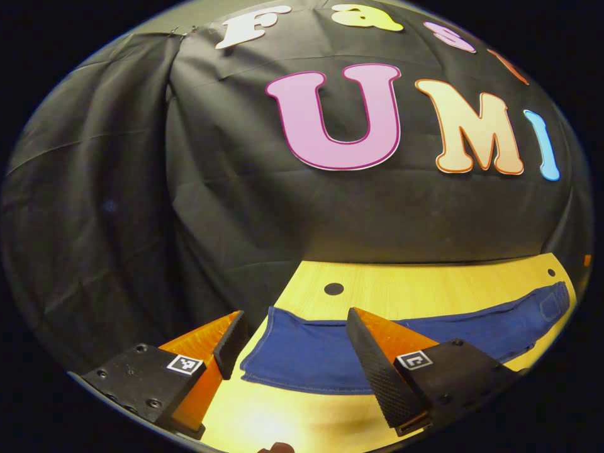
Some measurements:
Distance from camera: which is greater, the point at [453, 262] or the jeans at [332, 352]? point at [453, 262]
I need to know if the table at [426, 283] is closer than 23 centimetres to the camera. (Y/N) N
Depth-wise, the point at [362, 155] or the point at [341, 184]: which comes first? point at [362, 155]
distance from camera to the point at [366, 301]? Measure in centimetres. 40.0
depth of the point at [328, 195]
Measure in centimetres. 46.1
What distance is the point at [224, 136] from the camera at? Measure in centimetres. 44.9
